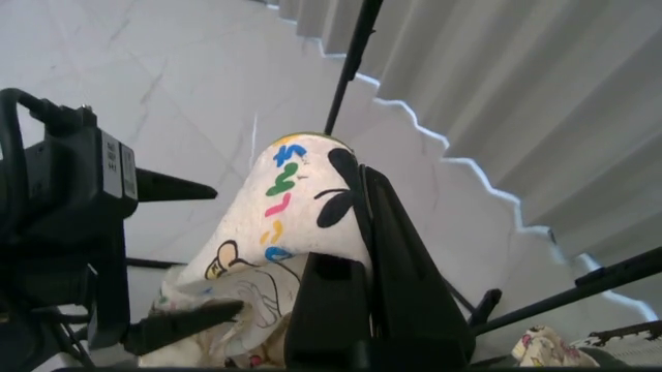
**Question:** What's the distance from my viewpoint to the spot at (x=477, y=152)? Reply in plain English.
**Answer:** It's 136.0 centimetres away.

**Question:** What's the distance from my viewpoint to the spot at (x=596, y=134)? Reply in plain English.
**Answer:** It's 102.3 centimetres away.

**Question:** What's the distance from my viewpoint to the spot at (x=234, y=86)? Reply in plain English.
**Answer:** It's 138.4 centimetres away.

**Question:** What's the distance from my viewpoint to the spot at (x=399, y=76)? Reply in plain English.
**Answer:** It's 143.0 centimetres away.

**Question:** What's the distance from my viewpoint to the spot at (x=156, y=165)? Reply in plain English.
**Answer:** It's 109.2 centimetres away.

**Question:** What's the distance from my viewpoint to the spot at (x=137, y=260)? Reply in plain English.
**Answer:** It's 90.8 centimetres away.

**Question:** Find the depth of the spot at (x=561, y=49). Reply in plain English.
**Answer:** Estimated at 98.4 centimetres.

